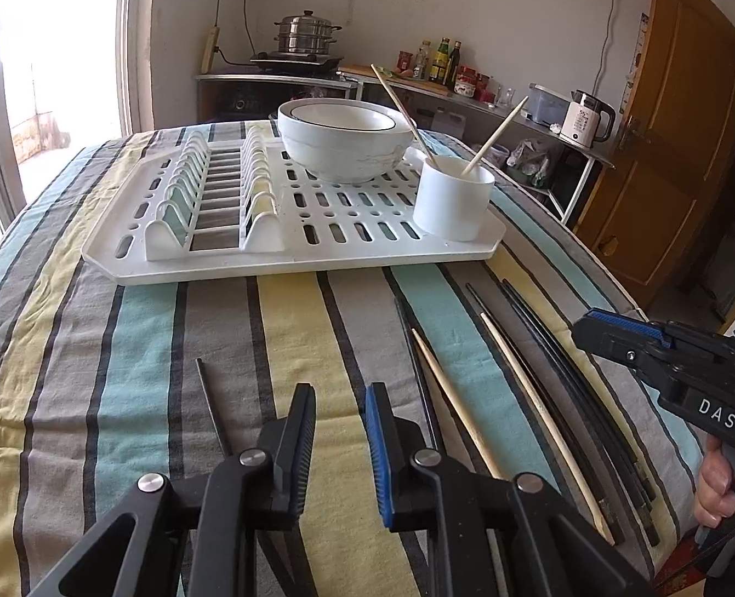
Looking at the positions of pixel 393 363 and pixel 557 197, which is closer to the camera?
pixel 393 363

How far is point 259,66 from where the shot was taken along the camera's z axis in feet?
3.734

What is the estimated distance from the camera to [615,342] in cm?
14.1

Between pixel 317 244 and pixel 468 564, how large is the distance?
0.246 metres

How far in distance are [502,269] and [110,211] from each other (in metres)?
0.384

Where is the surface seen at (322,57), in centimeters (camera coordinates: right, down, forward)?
(-17.2, -102.3, 115.3)

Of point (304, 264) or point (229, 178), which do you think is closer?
point (304, 264)

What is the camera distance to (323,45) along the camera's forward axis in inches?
46.55

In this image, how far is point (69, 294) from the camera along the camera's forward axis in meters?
0.186

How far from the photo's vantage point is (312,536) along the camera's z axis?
12.3cm

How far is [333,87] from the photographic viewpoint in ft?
3.727

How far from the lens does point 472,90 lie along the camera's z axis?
128.2cm

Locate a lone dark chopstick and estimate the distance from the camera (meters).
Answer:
[210, 405], 0.157 meters

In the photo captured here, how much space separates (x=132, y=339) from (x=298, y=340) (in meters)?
0.109

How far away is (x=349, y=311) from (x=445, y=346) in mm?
69

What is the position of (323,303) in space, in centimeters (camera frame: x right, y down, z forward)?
(-3.0, 0.3, 23.1)

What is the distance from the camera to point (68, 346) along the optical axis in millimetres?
156

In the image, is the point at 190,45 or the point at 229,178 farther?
the point at 190,45
